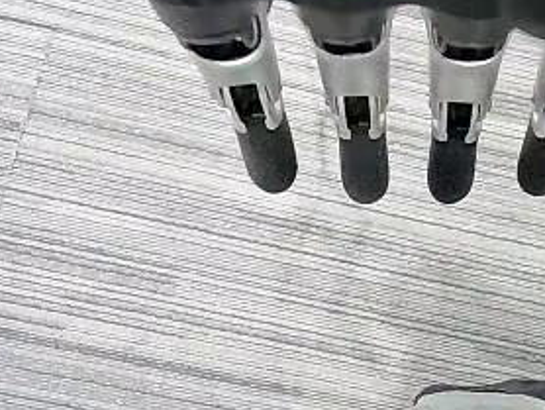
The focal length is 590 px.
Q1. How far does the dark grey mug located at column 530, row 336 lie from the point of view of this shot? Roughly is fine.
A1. I can't spot any dark grey mug.

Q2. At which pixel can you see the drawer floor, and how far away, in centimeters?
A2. I can't spot any drawer floor.

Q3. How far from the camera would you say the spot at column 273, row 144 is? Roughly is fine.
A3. roughly 20 cm

